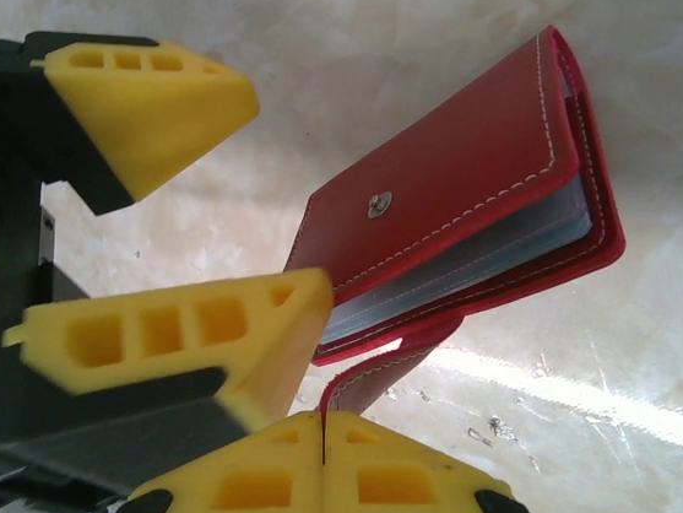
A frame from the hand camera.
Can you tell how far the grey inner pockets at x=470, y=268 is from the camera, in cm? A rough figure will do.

It's 11cm away.

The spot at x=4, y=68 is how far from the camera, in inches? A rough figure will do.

5in or so.

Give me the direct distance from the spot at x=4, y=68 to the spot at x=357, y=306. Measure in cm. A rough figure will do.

About 12cm apart.

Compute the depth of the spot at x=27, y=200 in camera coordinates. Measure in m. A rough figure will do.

I'd say 0.15m.

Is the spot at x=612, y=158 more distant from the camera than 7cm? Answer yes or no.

Yes

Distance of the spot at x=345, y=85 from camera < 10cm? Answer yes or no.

No

